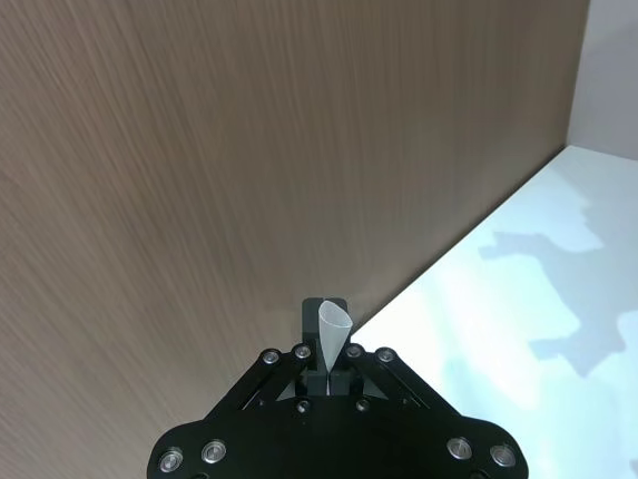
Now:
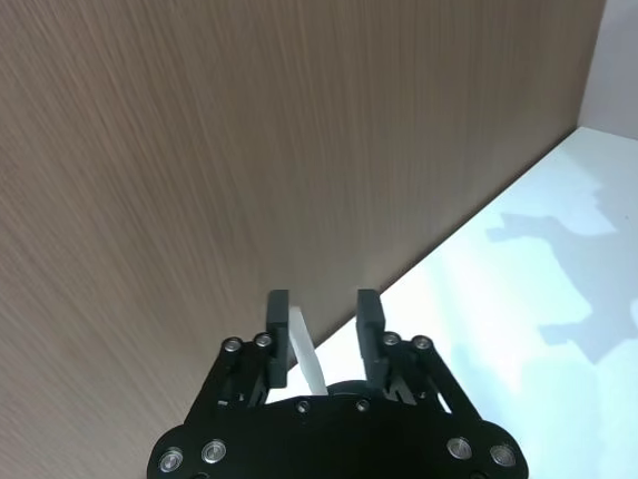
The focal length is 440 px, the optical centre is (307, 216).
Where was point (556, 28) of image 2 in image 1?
[538, 54]
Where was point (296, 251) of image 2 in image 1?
[294, 273]
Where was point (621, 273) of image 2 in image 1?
[609, 288]
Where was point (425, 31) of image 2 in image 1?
[411, 65]
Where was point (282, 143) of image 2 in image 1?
[277, 173]
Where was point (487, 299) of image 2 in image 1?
[479, 315]
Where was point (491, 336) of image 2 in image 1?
[483, 352]
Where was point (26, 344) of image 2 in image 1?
[41, 367]
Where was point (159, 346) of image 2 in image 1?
[165, 367]
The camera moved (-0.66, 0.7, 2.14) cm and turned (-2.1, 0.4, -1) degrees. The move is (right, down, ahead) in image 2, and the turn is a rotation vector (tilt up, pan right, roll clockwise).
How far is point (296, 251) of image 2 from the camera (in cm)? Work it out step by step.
Same point in image 1: (294, 273)
Lens distortion: small
Corrected for the turn = (294, 273) rotated by (2.1, -0.4, 1) degrees = (290, 256)
Disparity in x = 290 − 296 = -6 px, too small to triangulate
Depth ≈ 36.7 cm
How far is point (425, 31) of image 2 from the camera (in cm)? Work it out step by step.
Same point in image 1: (411, 65)
Lens distortion: small
Corrected for the turn = (411, 65) rotated by (2.1, -0.4, 1) degrees = (412, 49)
Disparity in y = 49 − 31 = 18 px
Pixels from centre = 49 − 216 = -167 px
Depth = (focal length × move down − pixels from centre × move ahead) / disparity = (440 × 0.7 − (-167) × 2.14) / 18 = (308 − (-357.38)) / 18 = 665.38 / 18 = 37.0 cm
